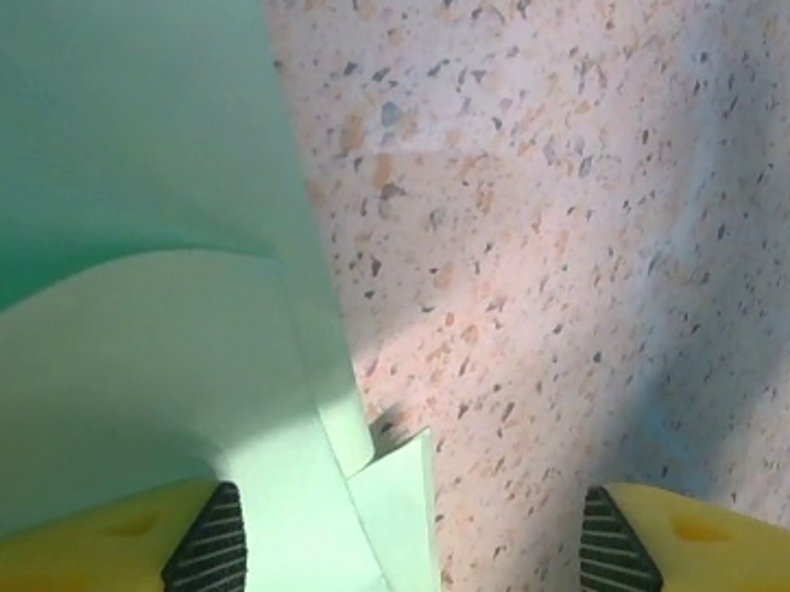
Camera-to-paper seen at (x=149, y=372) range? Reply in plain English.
Depth: 8.1 centimeters.
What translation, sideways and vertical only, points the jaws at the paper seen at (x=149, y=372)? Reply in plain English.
Approximately 2.5 centimeters to the left and 2.2 centimeters up.
